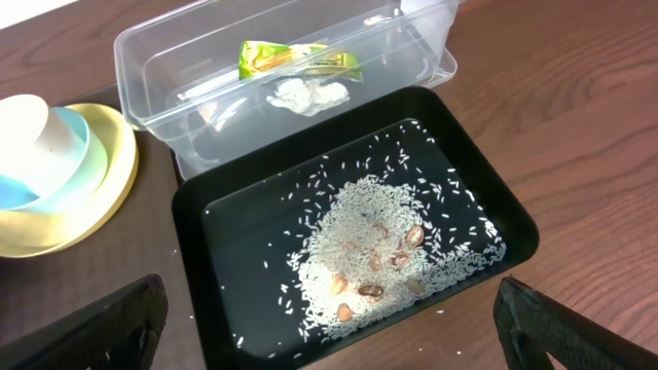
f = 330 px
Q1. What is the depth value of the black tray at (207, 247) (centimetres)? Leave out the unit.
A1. 31.7

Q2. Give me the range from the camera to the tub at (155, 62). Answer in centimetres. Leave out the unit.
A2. 33.8

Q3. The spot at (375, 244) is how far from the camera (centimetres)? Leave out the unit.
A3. 29.6

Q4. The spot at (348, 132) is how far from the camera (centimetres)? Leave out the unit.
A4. 33.6

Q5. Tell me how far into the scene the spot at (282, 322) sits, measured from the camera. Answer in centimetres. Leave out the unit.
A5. 28.0

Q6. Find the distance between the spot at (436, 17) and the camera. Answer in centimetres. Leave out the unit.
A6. 30.8

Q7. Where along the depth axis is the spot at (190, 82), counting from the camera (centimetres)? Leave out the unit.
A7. 37.8

